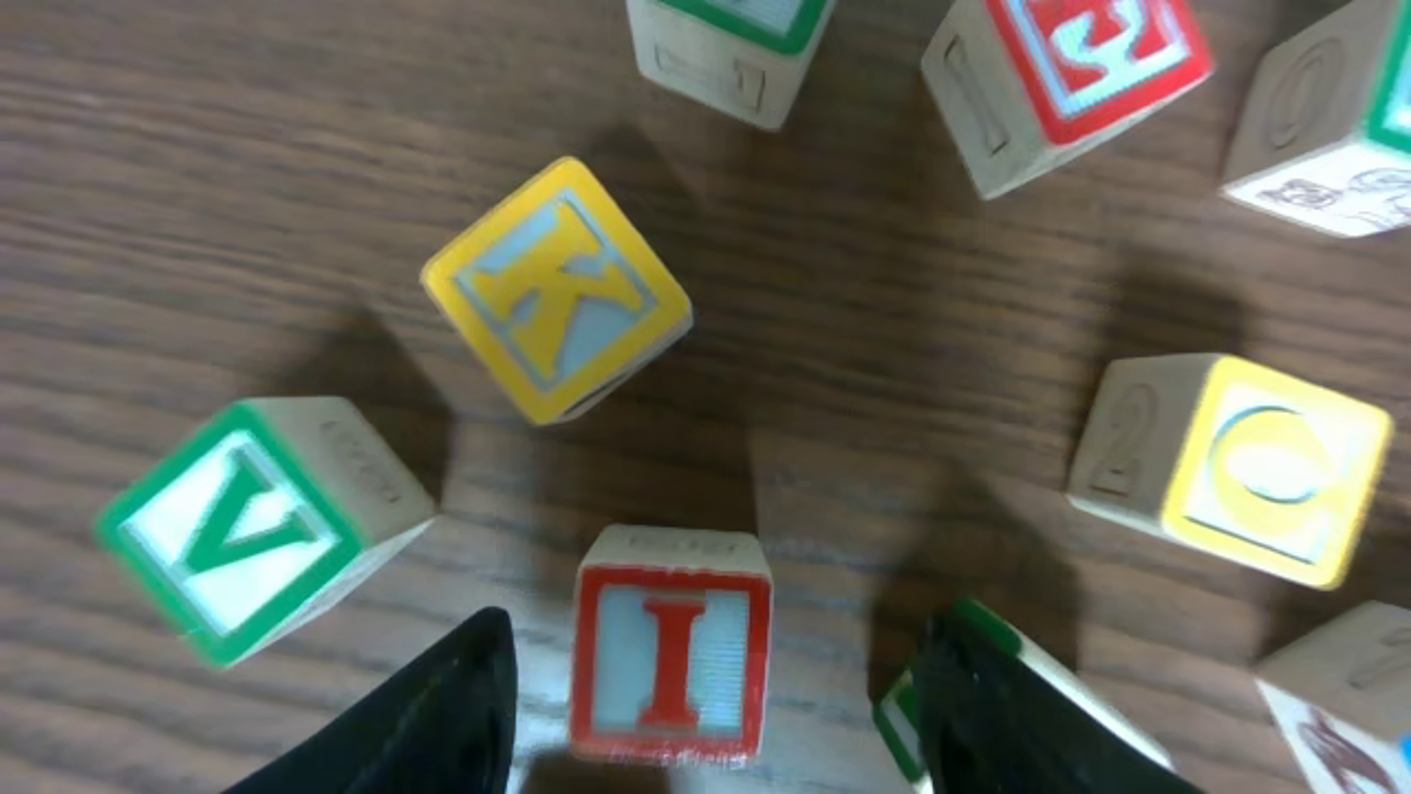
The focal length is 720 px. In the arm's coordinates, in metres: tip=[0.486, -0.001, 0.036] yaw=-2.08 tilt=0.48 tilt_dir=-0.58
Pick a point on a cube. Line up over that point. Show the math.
Cube: pixel (1226, 462)
Going straight down, the gripper lands at: (701, 624)
Gap right in the picture ≈ 0.081 m
Gap up in the picture ≈ 0.025 m
Picture right, in the arm's axes = (cos(yaw), sin(yaw)) = (cos(-2.08), sin(-2.08)) = (-0.487, -0.873)
Picture up, in the arm's axes = (-sin(yaw), cos(yaw)) = (0.873, -0.487)
Move = gap right · picture right + gap up · picture up = 0.081 · (-0.487, -0.873) + 0.025 · (0.873, -0.487) = (-0.018, -0.083) m
Goal = tip + move = (0.486, -0.001) + (-0.018, -0.083) = (0.468, -0.084) m
Distance to move = √((-0.018)² + (-0.083)²) = 0.085 m
Lined up to begin with (within 0.02 m)? 0.085 ≥ 0.02, so no
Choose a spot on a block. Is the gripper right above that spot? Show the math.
Block: pixel (561, 298)
Going straight down, the gripper lands at: (701, 624)
Gap right in the picture ≈ -0.021 m
Gap up in the picture ≈ 0.049 m
Picture right, in the arm's axes = (cos(yaw), sin(yaw)) = (cos(-2.08), sin(-2.08)) = (-0.487, -0.873)
Picture up, in the arm's axes = (-sin(yaw), cos(yaw)) = (0.873, -0.487)
Move = gap right · picture right + gap up · picture up = -0.021 · (-0.487, -0.873) + 0.049 · (0.873, -0.487) = (0.053, -0.006) m
Goal = tip + move = (0.486, -0.001) + (0.053, -0.006) = (0.539, -0.007) m
Distance to move = √(0.053² + (-0.006)²) = 0.053 m
Lined up (within 0.02 m)? 0.053 ≥ 0.02, so no
